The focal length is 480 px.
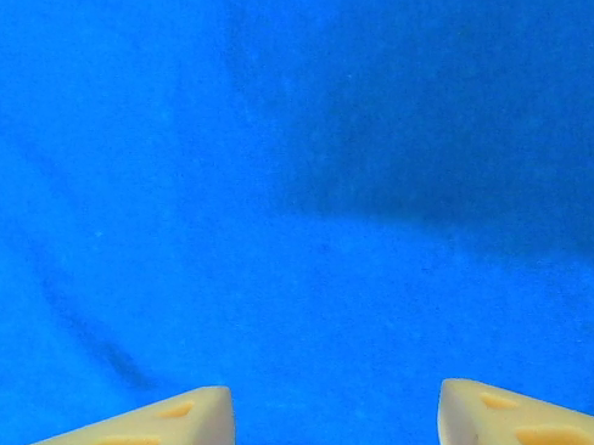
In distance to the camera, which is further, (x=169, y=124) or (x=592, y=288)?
(x=169, y=124)

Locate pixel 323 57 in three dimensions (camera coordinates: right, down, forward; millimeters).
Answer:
(7, -45, 130)

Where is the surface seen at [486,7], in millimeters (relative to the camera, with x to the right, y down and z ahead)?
(48, -55, 118)

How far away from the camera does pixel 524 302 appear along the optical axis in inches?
4.99

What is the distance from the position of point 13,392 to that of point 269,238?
121 mm

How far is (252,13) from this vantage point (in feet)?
0.44

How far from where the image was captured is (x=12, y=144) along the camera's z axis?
0.16 metres

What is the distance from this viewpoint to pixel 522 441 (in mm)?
68

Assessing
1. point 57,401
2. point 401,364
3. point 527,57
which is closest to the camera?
point 527,57

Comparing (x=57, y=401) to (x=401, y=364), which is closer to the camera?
(x=401, y=364)

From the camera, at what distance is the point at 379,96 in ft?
0.42

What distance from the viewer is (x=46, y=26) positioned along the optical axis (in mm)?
153

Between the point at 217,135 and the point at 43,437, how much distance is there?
137 millimetres

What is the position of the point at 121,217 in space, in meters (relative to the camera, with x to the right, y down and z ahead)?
(-0.056, -0.002, 0.157)

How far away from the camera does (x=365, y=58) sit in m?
0.13

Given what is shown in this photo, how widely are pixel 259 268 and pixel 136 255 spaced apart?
42 millimetres

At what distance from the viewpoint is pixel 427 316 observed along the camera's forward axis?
135 mm

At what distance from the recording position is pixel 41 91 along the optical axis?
0.16 m

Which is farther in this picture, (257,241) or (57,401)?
(57,401)

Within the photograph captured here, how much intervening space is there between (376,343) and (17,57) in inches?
5.72

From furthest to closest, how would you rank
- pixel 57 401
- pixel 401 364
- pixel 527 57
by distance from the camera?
1. pixel 57 401
2. pixel 401 364
3. pixel 527 57

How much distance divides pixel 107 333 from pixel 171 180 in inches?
2.36

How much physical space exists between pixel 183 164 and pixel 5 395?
11.9 centimetres
